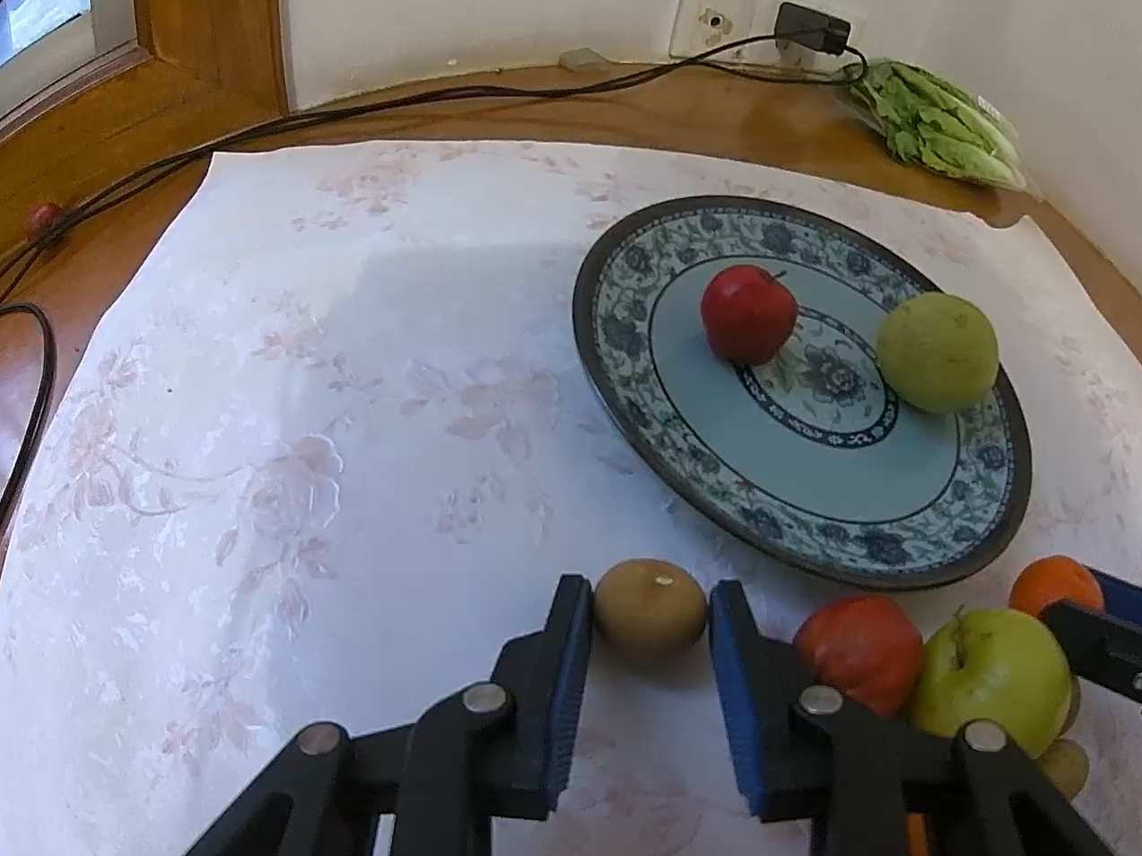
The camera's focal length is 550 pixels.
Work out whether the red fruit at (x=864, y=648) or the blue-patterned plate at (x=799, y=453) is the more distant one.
the blue-patterned plate
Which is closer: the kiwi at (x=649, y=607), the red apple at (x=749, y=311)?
the kiwi
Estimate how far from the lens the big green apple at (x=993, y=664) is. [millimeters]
101 millimeters
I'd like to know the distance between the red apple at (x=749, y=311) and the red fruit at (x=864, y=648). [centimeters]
10.3 centimeters
